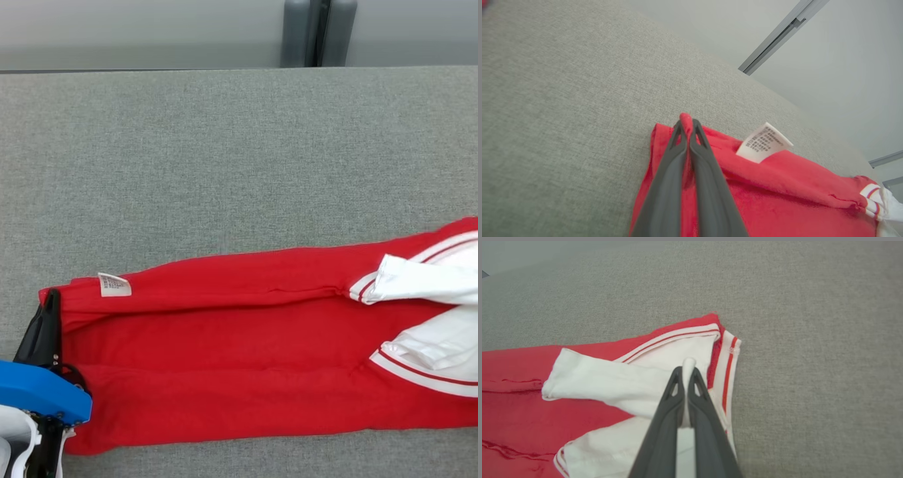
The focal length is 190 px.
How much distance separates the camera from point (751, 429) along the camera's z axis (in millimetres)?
145

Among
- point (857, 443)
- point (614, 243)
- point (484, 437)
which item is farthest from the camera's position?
point (614, 243)

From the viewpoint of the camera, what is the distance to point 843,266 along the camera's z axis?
0.198m

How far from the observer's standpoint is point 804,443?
135 mm

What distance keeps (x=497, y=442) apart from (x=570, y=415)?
0.295 feet

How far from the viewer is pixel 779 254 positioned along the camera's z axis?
0.224 m

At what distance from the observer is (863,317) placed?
168 mm

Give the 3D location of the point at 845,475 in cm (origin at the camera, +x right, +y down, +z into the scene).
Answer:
(10.5, 7.9, 12.3)

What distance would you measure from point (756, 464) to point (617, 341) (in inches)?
6.52

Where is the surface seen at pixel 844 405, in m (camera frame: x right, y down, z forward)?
(0.115, 0.035, 0.140)

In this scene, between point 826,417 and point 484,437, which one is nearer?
point 826,417

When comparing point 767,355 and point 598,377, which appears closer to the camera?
point 598,377

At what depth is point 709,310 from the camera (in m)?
0.199

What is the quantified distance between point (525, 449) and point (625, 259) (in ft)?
0.913

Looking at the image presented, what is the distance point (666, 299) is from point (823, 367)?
0.564 feet

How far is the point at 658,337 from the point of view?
16.6cm

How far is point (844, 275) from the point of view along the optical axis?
0.192 metres

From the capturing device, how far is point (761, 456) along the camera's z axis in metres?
0.137

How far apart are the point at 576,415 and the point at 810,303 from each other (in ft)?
0.828

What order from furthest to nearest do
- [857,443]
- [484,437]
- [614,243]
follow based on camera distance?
[614,243] → [484,437] → [857,443]

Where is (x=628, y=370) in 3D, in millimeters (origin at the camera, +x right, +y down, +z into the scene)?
(-50, 8, 143)

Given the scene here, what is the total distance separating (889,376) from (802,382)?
0.067 m

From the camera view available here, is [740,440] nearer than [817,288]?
Yes
